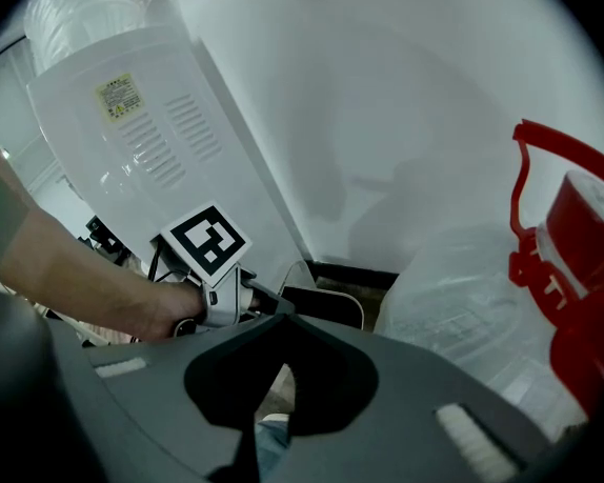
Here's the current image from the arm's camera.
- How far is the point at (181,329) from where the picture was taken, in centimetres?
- Its depth is about 10.9 centimetres.
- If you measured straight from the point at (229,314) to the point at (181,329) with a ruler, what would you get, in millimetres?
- The distance is about 49 millimetres.
